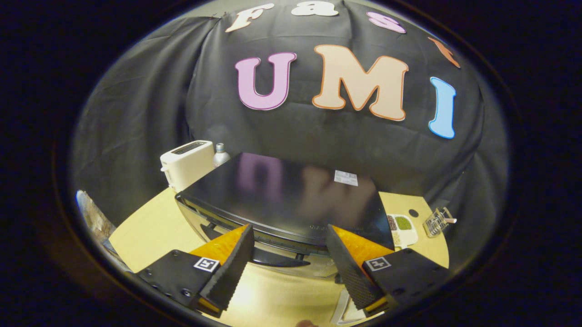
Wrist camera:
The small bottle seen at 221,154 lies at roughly 43.6 centimetres from the camera.
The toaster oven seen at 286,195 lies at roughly 22.2 centimetres from the camera.
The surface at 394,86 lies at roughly 36.5 centimetres from the camera.
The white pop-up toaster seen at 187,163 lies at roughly 40.7 centimetres from the camera.
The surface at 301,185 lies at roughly 24.7 centimetres from the camera.
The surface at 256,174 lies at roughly 26.9 centimetres from the camera.
